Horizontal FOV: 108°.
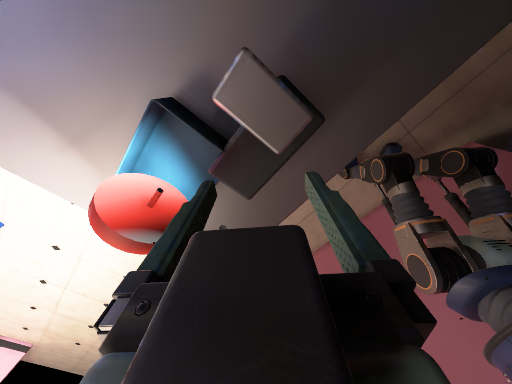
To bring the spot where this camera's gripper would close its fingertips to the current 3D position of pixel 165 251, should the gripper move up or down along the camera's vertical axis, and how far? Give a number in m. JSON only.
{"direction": "down", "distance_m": 0.036}

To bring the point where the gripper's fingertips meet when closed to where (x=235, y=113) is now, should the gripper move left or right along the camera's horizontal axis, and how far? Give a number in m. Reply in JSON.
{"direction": "left", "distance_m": 0.025}

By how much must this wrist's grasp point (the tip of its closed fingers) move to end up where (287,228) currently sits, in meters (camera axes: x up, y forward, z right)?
(-0.016, -0.120, 0.005)

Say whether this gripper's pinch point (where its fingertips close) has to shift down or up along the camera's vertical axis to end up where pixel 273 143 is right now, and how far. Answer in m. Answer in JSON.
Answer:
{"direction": "up", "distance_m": 0.049}

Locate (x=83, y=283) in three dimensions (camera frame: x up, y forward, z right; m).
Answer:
(-0.912, 1.849, -1.719)

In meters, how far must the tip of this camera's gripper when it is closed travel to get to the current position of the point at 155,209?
0.160

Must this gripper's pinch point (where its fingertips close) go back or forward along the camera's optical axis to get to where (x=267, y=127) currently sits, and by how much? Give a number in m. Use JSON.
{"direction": "forward", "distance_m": 0.038}

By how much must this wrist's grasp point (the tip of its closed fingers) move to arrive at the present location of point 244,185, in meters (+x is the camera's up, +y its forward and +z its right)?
(0.004, 0.143, -0.023)

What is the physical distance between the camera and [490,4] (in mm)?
240

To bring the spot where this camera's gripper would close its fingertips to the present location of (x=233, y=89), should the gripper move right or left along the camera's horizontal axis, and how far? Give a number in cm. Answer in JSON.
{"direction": "left", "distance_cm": 2.6}

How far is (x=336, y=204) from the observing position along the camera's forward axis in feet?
0.366

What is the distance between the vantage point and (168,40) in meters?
0.265

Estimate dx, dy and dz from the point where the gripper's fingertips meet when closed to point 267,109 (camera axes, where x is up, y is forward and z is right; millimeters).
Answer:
(81, 29, 9)

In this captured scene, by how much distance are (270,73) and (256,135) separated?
0.201 ft

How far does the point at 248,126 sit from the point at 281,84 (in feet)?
0.174

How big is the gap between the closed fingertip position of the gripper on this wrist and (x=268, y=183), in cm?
20.9

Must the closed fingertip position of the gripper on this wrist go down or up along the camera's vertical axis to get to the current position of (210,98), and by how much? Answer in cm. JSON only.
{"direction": "up", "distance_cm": 14.5}

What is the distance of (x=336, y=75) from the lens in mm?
282

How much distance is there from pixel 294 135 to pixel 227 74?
9.3 centimetres

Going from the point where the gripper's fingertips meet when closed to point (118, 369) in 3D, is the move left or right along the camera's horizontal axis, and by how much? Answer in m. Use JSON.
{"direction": "left", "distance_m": 0.035}
